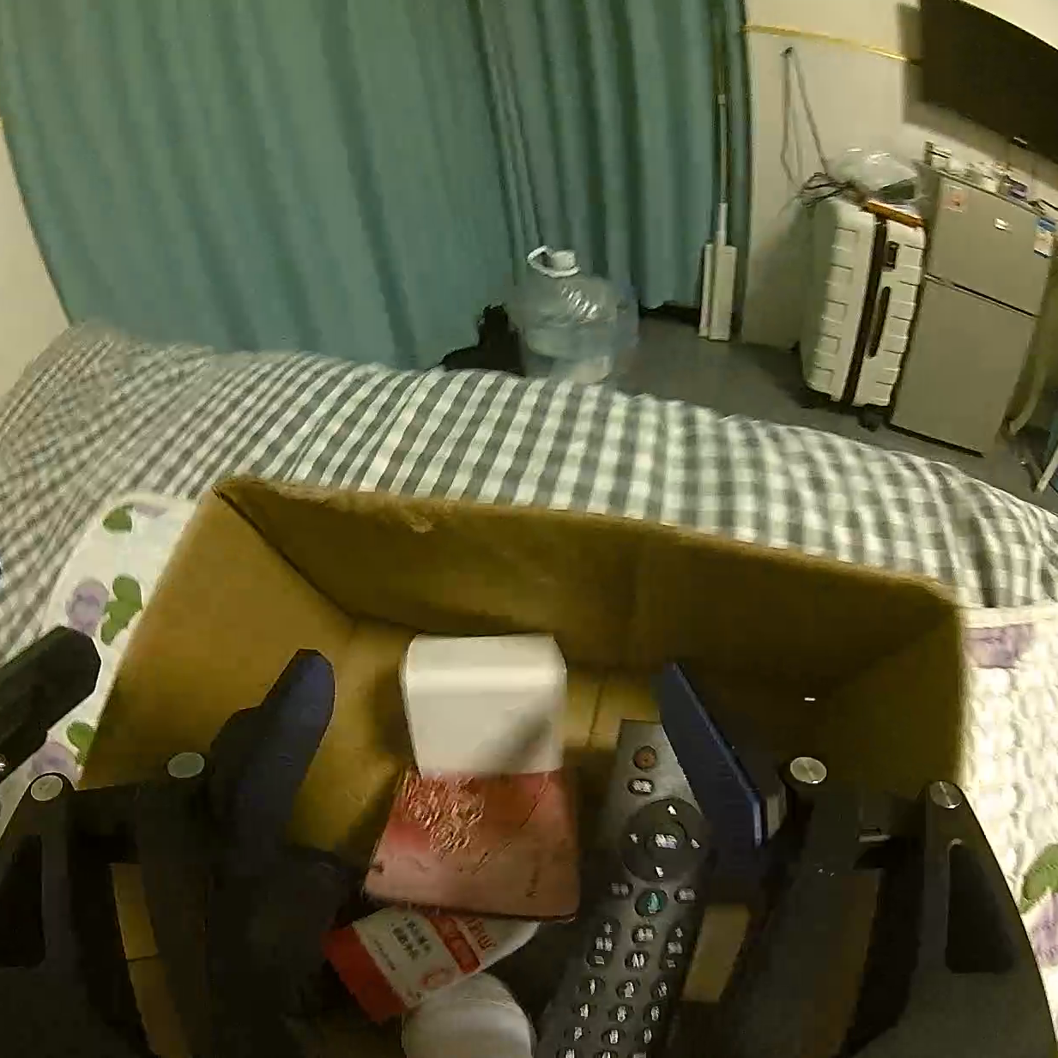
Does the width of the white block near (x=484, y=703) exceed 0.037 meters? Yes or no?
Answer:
Yes.
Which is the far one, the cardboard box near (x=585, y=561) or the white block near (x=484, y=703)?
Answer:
The white block.
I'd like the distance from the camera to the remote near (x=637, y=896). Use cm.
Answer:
12.4 centimeters.
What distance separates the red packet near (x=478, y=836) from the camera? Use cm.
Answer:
15.0 centimeters.
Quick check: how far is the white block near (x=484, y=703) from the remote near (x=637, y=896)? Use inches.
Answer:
3.2 inches.
